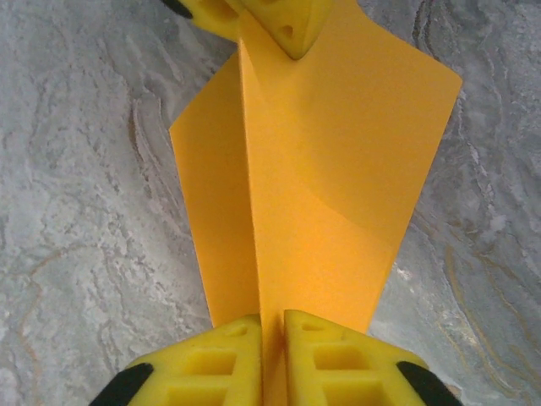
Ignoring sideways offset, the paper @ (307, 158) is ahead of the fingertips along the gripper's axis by 5.6 centimetres.
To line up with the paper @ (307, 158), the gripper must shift right.
